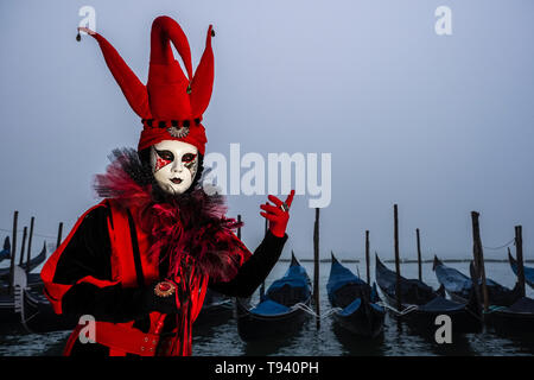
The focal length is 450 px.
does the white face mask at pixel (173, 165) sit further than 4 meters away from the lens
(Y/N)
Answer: N
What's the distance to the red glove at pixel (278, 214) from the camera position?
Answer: Approx. 1.78 meters
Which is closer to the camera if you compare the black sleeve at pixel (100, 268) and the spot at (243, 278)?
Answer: The black sleeve at pixel (100, 268)
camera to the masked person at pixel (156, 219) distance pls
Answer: Approx. 1.66 meters
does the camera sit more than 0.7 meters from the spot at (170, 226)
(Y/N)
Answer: Y
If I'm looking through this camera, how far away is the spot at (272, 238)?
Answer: Approx. 1.84 meters
